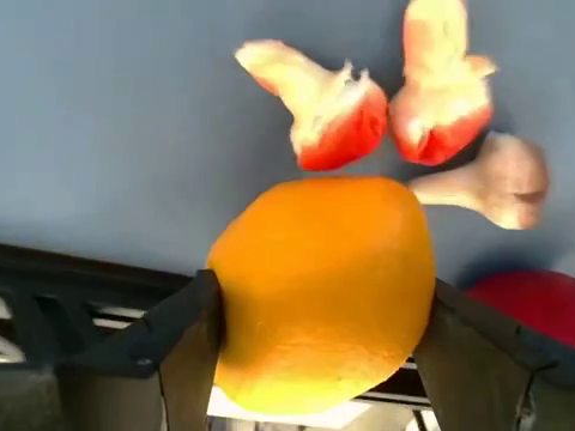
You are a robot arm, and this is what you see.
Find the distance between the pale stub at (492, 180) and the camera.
110mm
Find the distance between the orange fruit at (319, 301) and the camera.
83mm
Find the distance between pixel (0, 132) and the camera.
119mm
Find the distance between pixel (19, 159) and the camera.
126mm
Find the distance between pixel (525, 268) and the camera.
170mm
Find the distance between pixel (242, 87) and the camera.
108mm
